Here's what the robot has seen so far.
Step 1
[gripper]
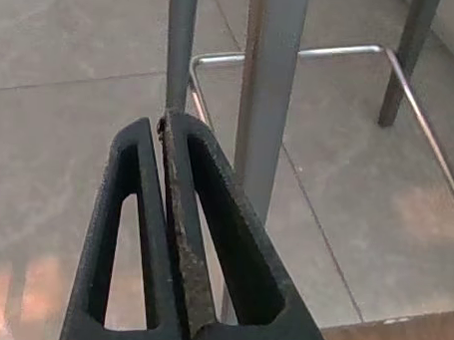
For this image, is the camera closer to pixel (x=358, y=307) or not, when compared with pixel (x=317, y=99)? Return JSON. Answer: {"estimate": true}
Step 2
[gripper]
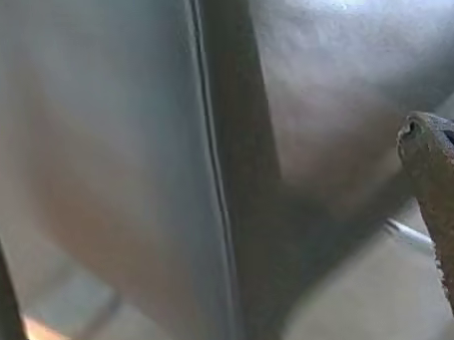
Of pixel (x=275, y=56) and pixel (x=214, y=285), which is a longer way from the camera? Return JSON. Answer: {"estimate": "pixel (x=275, y=56)"}
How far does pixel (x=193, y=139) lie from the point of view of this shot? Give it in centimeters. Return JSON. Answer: {"estimate_cm": 19.8}
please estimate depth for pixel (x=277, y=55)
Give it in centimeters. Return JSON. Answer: {"estimate_cm": 37.5}
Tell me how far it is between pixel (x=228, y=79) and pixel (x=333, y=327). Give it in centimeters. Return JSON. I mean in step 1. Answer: {"estimate_cm": 54.9}
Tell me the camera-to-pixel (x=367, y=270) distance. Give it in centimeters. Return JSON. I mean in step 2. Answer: {"estimate_cm": 96.2}
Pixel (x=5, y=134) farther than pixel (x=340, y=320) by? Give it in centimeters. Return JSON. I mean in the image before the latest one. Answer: {"estimate_cm": 19.2}
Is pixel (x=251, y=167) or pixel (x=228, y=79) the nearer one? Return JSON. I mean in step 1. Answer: {"estimate": "pixel (x=251, y=167)"}
